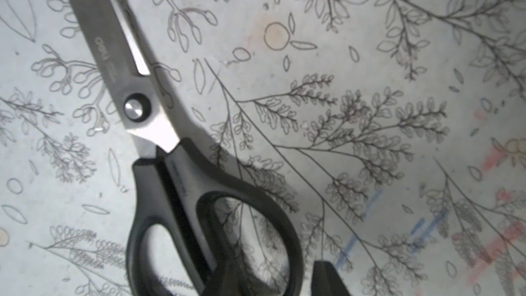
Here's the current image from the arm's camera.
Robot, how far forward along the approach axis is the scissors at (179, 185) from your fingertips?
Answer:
The fingertips would draw even with the scissors at (179, 185) after a forward move of 21mm.
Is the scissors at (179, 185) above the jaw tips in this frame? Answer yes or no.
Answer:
Yes.
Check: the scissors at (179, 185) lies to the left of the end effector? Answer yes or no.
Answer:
yes
